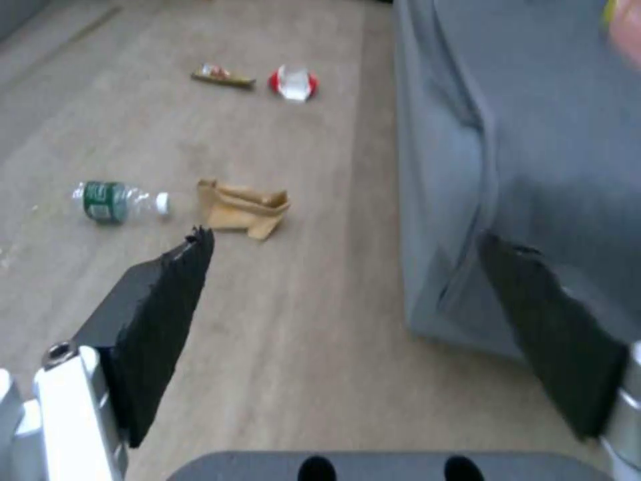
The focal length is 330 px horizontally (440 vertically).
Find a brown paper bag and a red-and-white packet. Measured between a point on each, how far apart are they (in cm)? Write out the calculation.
Brown paper bag: pixel (241, 210), depth ≈ 66.9 cm
Red-and-white packet: pixel (293, 81), depth ≈ 100.1 cm
Difference across the image ≈ 33.2 cm
Depth difference = 100.1 - 66.9 = 33.2 cm
Distance = √(difference across the image² + depth difference²) = √(33.2² + 33.2²) = 47.0 cm
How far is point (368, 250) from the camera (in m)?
0.688
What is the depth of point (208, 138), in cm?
85.9
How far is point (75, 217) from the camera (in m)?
0.660
